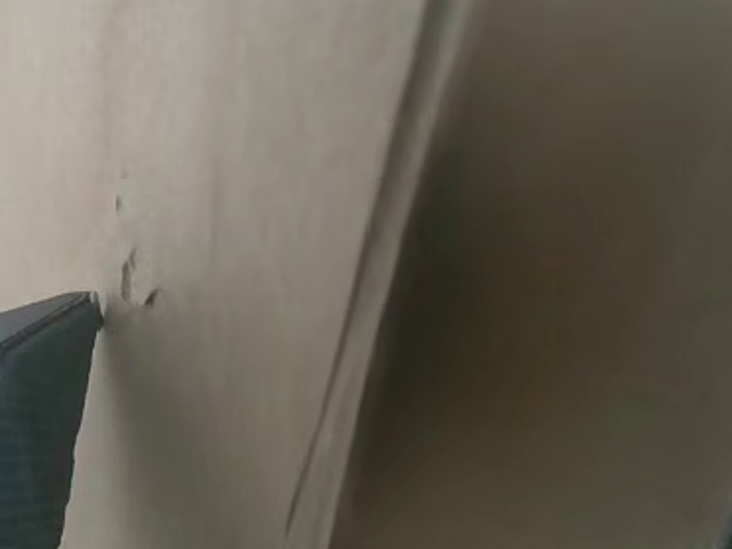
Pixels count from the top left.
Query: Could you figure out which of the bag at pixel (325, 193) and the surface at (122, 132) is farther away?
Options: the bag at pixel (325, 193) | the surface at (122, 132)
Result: the surface at (122, 132)
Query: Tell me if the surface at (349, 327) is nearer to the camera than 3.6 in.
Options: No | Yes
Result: Yes
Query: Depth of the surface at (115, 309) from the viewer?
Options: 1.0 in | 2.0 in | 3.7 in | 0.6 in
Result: 3.7 in
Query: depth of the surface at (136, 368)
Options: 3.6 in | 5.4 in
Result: 3.6 in
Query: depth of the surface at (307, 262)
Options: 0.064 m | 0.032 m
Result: 0.064 m
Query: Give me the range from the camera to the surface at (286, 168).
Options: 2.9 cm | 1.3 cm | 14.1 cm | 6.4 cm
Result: 6.4 cm
